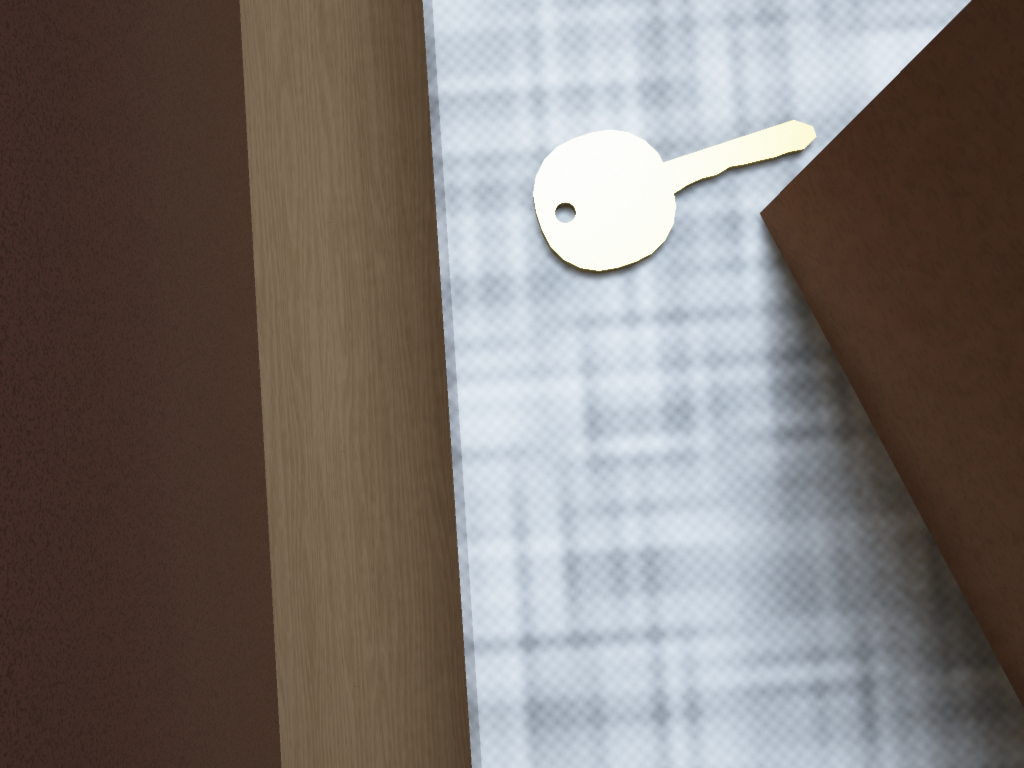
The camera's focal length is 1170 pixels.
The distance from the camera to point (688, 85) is 22.6 cm.
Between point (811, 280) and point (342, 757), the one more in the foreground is point (811, 280).
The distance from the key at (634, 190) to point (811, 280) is 3.7 cm.
